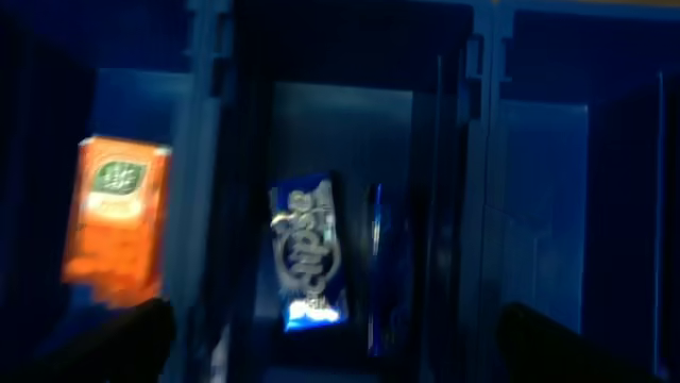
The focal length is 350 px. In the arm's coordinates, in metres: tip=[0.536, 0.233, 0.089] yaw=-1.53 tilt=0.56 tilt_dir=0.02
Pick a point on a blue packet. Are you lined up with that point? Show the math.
Blue packet: pixel (308, 260)
Going straight down, the gripper lands at: (337, 266)
Error right in the picture ≈ -0.015 m
Error up in the picture ≈ 0.003 m
Picture right, in the arm's axes = (cos(yaw), sin(yaw)) = (cos(-1.53), sin(-1.53)) = (0.041, -0.999)
Picture up, in the arm's axes = (-sin(yaw), cos(yaw)) = (0.999, 0.041)
Move = error right · picture right + error up · picture up = -0.015 · (0.041, -0.999) + 0.003 · (0.999, 0.041) = (0.002, 0.015) m
Goal = tip + move = (0.536, 0.233) + (0.002, 0.015) = (0.538, 0.248) m
Length of the move = √(0.002² + 0.015²) = 0.015 m
Lined up (within 0.02 m)? 0.015 < 0.02, so yes
